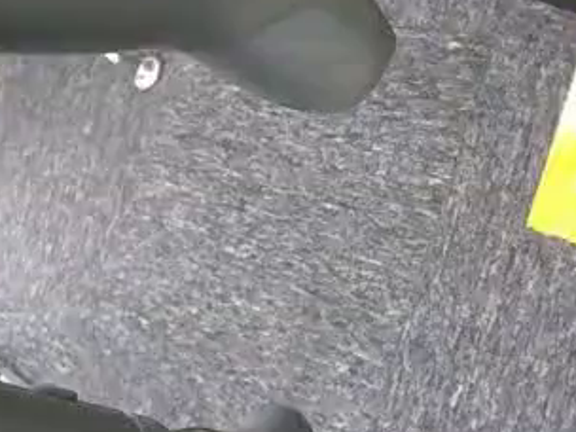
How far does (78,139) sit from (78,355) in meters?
0.33

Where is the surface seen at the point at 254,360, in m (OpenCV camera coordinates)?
(-0.036, 0.170, 0.969)

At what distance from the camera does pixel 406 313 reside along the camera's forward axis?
2.750 feet

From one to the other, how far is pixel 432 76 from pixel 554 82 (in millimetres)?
146

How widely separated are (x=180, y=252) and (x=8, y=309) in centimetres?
39.7

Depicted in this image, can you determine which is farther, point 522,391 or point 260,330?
point 260,330

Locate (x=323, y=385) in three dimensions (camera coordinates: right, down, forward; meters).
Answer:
(0.040, 0.186, 0.893)

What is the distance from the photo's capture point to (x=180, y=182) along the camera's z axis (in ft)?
3.70

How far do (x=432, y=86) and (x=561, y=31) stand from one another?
0.15 metres

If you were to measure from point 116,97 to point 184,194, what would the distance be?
0.23 metres

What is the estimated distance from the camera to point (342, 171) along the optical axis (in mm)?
940

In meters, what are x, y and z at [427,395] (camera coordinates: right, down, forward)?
(0.139, 0.178, 0.800)

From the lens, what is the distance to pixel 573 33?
778 millimetres

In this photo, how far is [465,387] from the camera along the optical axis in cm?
77.3

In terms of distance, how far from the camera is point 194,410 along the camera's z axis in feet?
3.35

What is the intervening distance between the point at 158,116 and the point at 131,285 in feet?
0.78

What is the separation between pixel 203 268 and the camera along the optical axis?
1063 mm

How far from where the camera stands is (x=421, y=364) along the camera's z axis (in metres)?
0.81

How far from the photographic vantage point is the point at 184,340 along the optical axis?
1.06 meters

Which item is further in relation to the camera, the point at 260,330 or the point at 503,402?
the point at 260,330
